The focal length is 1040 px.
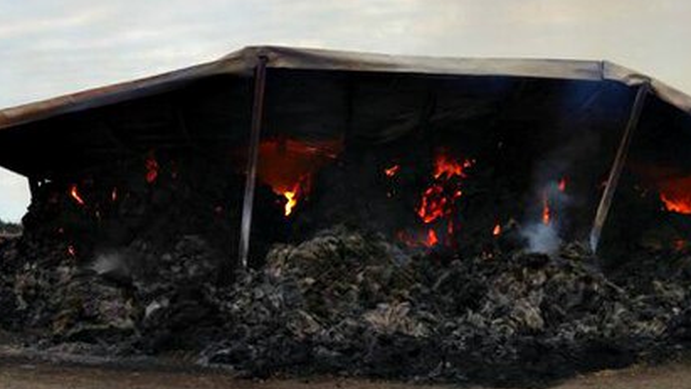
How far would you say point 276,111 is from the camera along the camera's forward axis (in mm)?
13226

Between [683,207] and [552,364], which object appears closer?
[552,364]

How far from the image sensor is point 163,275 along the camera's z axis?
13310mm

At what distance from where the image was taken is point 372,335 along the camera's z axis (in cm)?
1089

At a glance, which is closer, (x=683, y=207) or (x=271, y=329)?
(x=271, y=329)

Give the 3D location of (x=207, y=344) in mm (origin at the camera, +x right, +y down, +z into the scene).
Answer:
(-1459, 1599, 11302)

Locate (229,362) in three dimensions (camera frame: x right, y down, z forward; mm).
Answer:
(-1162, 1702, 10686)

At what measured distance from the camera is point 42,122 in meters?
13.2

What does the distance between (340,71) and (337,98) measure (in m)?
0.84

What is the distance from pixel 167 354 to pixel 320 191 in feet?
10.4

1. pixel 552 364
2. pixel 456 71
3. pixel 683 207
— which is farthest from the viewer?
pixel 683 207

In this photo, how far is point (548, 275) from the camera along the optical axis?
1199 cm

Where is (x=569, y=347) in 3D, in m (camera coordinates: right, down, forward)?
(2.27, 1.55, 10.43)

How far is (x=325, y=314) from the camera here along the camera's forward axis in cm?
1164

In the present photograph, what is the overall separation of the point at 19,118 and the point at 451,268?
5.41 m

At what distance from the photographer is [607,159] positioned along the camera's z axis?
13285 millimetres

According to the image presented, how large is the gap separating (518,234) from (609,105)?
6.52 feet

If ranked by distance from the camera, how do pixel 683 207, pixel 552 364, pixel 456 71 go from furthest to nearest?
pixel 683 207 → pixel 456 71 → pixel 552 364

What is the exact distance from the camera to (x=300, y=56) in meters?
11.9

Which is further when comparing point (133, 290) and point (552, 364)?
point (133, 290)

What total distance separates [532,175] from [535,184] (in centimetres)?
12

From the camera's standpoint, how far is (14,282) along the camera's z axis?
15226 mm

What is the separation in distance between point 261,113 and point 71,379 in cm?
411
